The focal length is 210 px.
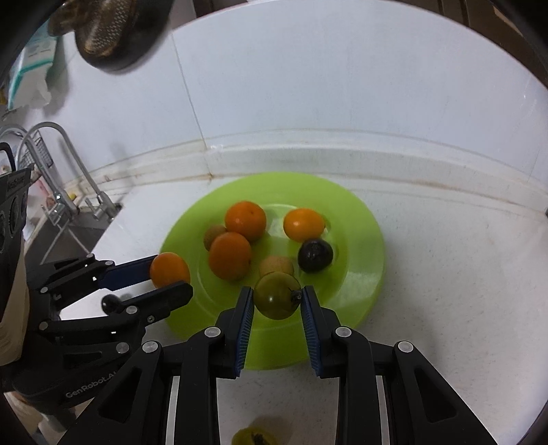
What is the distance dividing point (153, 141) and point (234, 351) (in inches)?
14.44

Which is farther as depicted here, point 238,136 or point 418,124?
point 238,136

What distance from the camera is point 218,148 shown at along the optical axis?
0.949 ft

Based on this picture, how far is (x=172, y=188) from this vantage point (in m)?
0.324

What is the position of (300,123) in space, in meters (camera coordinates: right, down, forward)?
(0.031, -0.142, 0.242)

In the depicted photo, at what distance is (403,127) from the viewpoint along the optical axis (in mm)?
206

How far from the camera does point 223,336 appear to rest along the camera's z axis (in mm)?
74

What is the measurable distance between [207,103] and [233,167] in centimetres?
10.4

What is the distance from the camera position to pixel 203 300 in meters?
0.171

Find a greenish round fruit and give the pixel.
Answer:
(276, 295)

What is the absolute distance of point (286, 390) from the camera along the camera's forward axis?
0.399ft

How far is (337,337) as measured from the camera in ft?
0.238

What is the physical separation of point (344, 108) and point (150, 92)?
0.926 ft

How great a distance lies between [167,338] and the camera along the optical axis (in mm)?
157

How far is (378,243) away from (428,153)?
16.7 centimetres

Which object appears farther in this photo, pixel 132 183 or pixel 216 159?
pixel 132 183

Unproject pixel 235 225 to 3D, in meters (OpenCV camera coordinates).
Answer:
(-0.038, -0.009, 0.191)

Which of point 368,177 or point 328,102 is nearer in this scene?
point 328,102
